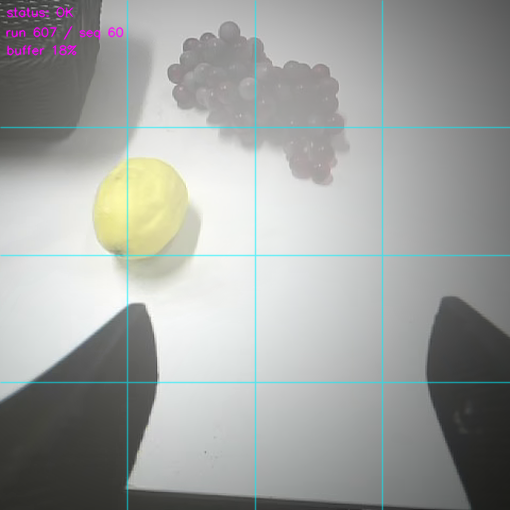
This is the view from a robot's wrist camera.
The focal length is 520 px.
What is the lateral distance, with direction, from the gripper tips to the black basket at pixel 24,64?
left by 20.4 centimetres
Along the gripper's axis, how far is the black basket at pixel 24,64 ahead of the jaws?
33.1 centimetres
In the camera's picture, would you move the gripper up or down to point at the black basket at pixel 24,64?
up
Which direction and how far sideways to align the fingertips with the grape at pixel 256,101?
left by 2.8 centimetres
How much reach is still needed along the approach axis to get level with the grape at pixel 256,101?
37.0 centimetres
